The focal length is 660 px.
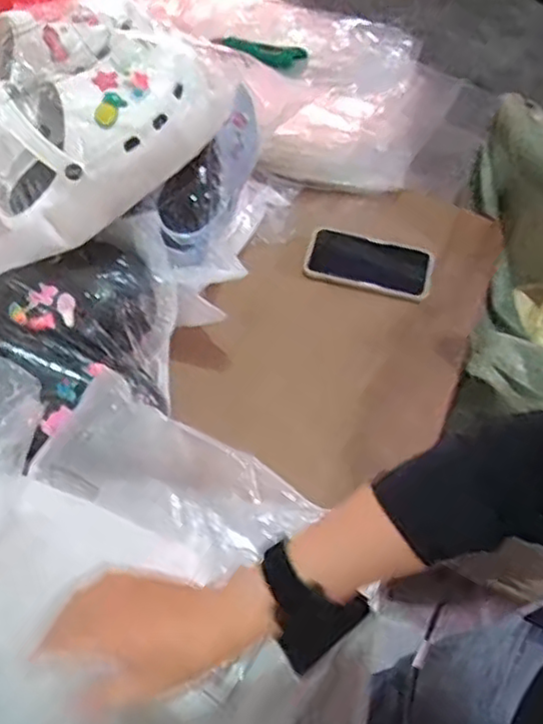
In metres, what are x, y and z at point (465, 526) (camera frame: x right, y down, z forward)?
(0.123, 0.105, 0.418)

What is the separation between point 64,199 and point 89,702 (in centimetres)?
43.7

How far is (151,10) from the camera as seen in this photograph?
41.57 inches

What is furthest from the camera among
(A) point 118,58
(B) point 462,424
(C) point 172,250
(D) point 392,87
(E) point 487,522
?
(D) point 392,87

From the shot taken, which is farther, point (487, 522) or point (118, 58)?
point (118, 58)

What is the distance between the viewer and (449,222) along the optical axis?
89.1 centimetres

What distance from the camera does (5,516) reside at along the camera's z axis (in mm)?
597

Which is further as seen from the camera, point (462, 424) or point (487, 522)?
point (462, 424)

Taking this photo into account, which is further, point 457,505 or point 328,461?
point 328,461

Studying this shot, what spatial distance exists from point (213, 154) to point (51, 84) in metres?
0.171

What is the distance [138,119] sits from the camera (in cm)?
62.2

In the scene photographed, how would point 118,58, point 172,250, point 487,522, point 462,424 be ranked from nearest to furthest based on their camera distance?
point 487,522 → point 118,58 → point 172,250 → point 462,424

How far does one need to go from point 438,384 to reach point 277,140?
0.397m

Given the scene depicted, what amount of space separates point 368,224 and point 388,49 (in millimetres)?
305

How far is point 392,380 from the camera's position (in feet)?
2.580

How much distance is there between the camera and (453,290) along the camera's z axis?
34.00 inches

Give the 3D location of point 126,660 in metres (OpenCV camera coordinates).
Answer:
(-0.092, 0.190, 0.417)

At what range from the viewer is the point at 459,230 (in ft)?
2.930

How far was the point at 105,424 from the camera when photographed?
65.4 centimetres

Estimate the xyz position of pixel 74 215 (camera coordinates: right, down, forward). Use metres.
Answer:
(-0.193, -0.143, 0.649)

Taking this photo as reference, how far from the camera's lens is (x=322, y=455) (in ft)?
2.388

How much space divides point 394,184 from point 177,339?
35.6cm

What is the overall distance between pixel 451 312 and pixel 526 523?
0.499m
